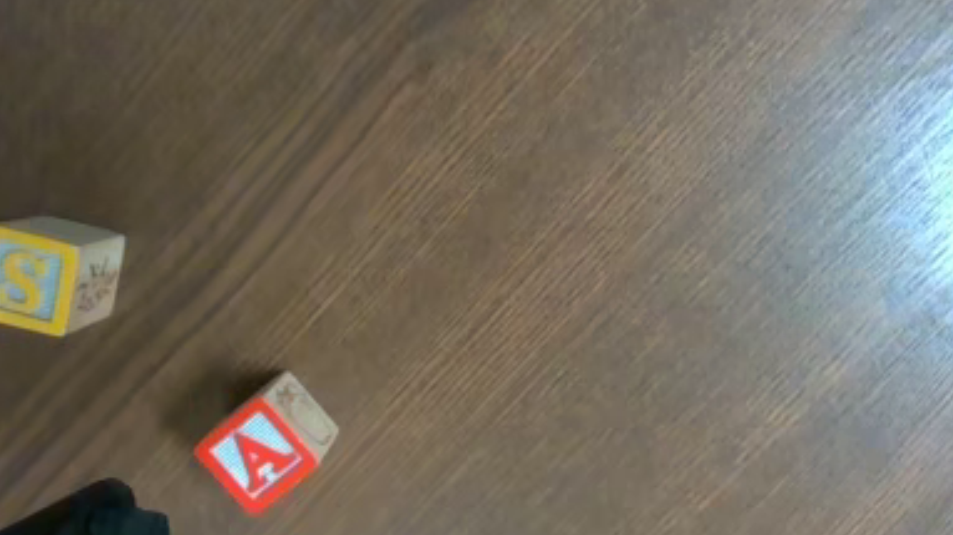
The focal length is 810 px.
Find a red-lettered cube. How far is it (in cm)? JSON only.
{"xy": [262, 451], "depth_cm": 26.2}
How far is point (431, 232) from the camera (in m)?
0.285
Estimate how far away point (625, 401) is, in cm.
29.5
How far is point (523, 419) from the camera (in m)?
0.295
